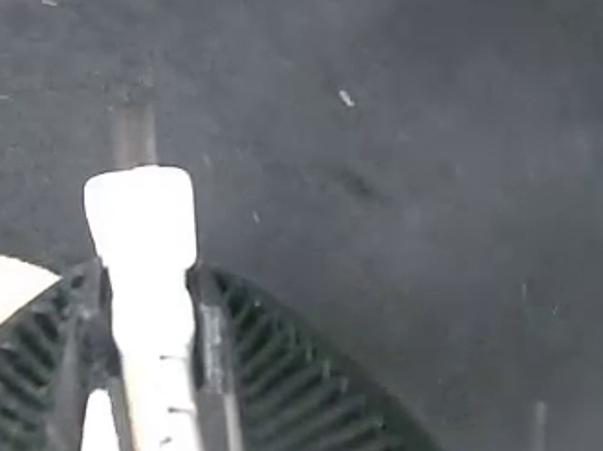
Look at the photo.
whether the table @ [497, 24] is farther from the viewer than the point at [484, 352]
no
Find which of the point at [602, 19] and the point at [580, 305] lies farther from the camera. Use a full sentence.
Between the point at [602, 19] and the point at [580, 305], the object deeper in the scene is the point at [580, 305].
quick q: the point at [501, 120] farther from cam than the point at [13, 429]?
yes
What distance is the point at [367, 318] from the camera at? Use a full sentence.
The point at [367, 318] appears at a camera distance of 232 millimeters.
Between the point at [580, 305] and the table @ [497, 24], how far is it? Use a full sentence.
Going straight from the table @ [497, 24] to the point at [580, 305] covers 83 millimeters.
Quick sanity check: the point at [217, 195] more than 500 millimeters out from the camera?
no
